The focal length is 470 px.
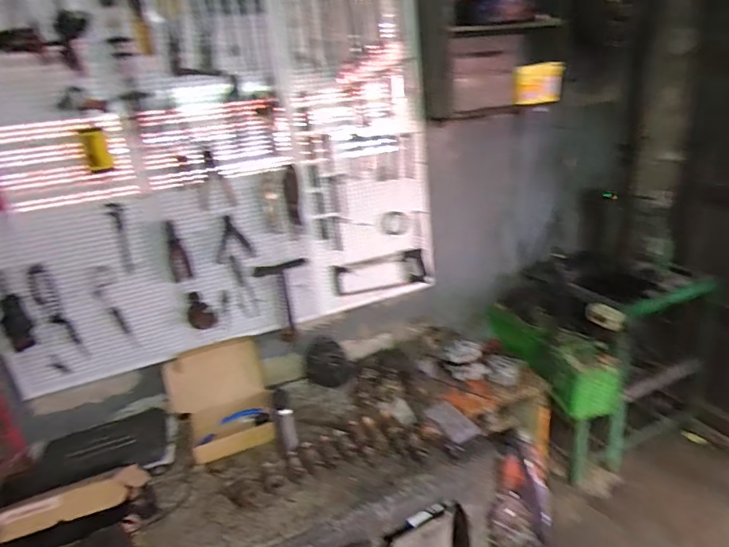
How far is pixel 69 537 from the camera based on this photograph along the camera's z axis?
1.17 metres

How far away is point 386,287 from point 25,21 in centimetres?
133.5

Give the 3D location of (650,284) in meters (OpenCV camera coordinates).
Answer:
(1.194, 0.044, 1.902)

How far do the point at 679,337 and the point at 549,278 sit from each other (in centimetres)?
58.0

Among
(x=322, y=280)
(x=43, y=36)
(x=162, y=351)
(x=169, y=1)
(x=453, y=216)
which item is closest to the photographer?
(x=43, y=36)

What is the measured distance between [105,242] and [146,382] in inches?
19.97

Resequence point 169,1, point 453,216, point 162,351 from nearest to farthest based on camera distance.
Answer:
point 169,1 < point 162,351 < point 453,216

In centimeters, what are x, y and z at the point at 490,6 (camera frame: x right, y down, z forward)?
(43.7, -92.5, 160.1)

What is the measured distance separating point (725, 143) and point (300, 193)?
173.2 cm

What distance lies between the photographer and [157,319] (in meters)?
1.55

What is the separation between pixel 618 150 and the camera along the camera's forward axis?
199.0 cm

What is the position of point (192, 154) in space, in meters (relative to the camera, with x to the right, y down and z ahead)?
(-0.536, -0.374, 1.477)

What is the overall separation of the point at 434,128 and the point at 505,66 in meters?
0.33

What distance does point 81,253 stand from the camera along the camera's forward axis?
1.38 metres

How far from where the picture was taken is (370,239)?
178.0 cm

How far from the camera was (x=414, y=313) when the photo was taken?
2062 mm

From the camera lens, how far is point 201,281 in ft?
5.16

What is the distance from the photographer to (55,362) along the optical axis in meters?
1.43

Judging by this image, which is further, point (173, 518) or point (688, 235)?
point (688, 235)

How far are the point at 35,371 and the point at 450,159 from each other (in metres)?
1.59

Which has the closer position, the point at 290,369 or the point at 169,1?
the point at 169,1

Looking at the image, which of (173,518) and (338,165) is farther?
(338,165)

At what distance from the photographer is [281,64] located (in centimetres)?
150.8
